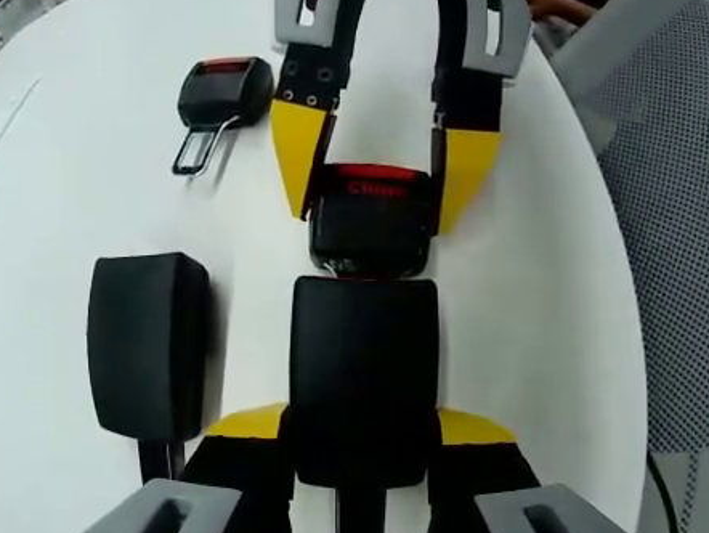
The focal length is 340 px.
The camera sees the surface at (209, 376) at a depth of 13 centimeters.
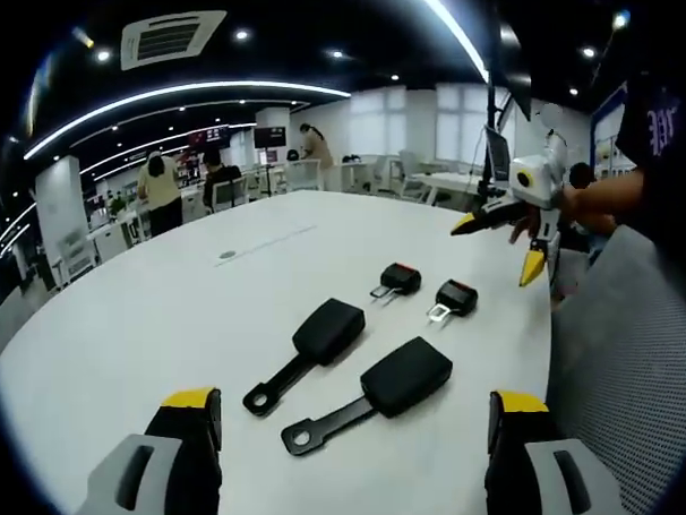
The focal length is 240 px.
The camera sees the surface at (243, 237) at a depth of 64 centimeters.
